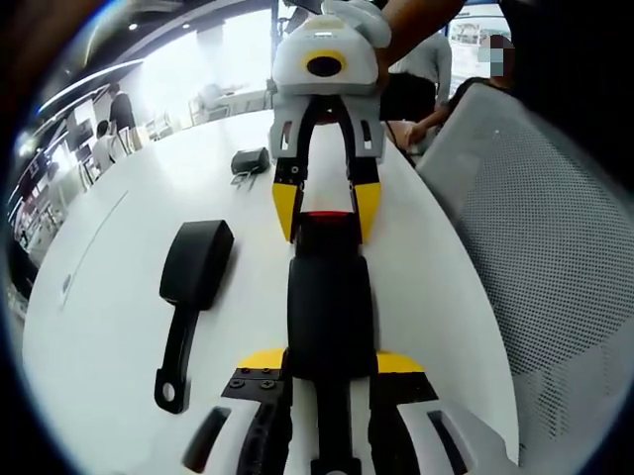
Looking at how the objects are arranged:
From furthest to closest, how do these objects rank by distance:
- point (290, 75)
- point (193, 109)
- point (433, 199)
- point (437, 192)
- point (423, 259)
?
point (193, 109)
point (437, 192)
point (433, 199)
point (423, 259)
point (290, 75)

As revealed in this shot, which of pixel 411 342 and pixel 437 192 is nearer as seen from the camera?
pixel 411 342

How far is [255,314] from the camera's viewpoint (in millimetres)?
139

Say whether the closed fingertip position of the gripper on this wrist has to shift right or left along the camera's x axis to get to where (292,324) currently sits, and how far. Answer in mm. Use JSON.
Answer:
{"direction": "left", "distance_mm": 23}

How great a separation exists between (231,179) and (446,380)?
1.062 ft

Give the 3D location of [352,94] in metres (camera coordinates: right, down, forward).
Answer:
(0.019, -0.130, 0.134)

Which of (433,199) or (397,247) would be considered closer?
(397,247)

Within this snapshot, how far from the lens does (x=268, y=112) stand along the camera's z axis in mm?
549

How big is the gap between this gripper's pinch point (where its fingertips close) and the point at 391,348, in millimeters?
40

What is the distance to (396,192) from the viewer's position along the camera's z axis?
237 mm

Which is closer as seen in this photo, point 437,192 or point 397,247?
point 397,247

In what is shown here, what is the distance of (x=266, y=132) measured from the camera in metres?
0.389

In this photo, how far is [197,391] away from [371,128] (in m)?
0.237

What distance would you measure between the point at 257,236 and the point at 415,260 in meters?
0.145

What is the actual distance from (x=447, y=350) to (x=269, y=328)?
12.7 cm

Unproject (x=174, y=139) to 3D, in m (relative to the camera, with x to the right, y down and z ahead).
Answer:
(-0.516, -0.386, 0.483)

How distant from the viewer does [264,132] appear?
1.286ft

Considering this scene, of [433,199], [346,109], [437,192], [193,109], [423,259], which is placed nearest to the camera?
[346,109]

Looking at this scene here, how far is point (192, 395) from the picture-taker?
96 millimetres

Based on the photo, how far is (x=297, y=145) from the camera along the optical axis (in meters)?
0.153

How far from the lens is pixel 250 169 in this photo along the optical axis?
250 mm

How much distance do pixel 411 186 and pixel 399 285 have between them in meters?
0.156

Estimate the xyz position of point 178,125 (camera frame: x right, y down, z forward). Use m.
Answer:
(-2.914, -2.509, 2.718)

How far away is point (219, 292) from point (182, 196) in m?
0.188

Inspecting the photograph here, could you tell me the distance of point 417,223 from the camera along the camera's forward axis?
0.204 metres

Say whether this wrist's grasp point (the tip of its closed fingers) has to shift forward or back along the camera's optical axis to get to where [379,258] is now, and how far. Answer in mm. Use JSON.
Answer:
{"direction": "forward", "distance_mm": 57}

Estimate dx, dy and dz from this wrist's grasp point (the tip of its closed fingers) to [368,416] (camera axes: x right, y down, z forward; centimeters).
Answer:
(2.0, 3.9, -1.9)
